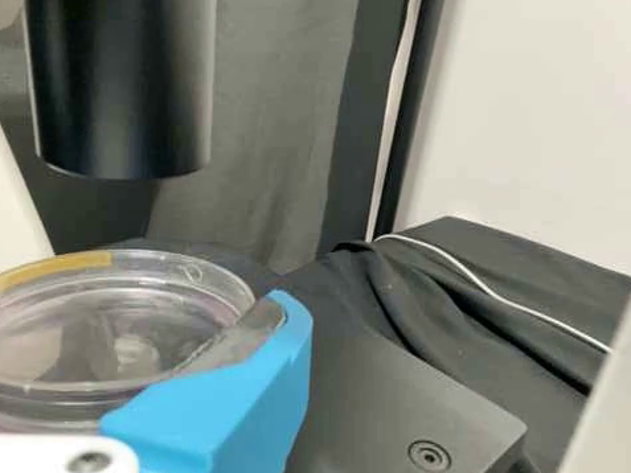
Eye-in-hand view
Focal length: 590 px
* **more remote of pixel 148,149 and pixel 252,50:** pixel 252,50
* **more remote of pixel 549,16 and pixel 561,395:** pixel 549,16
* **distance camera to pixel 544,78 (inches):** 29
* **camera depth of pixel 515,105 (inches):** 30
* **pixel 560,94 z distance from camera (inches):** 28
